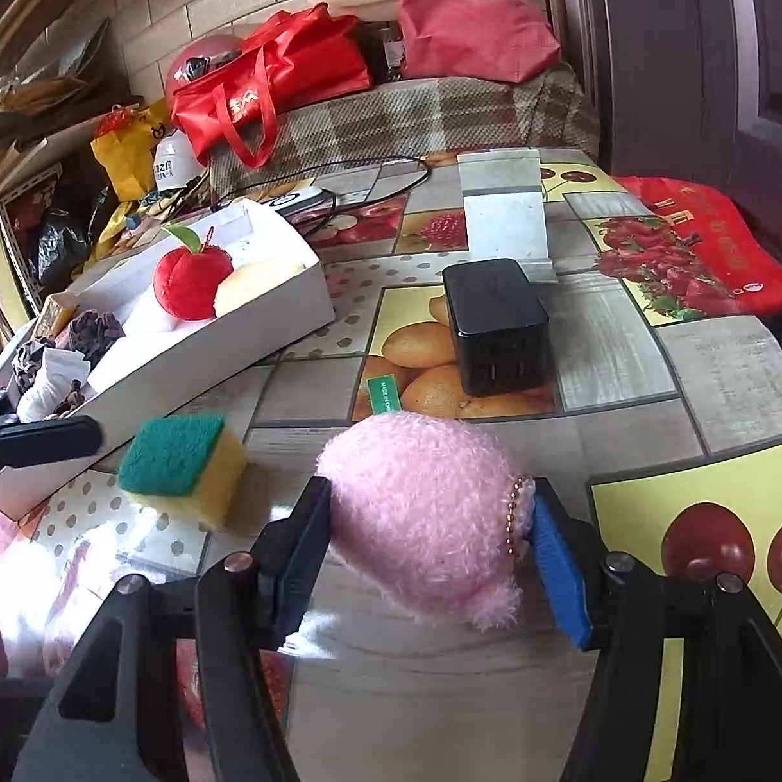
- In top-left-origin pixel coordinates, would checking whether the y of the fluffy pink plush toy is below the y of the pale folded card at pixel (507, 212) numerically return true?
= no
- Suppose the pale folded card at pixel (507, 212) and the red plush apple swapped spots. In the image, which side of the red plush apple would the pale folded card at pixel (507, 212) then be on: right or left?
= left
- If a tape measure were stretched from the red plush apple to the black block at pixel (494, 327), which way would it unroll in the image, left or right?
= right
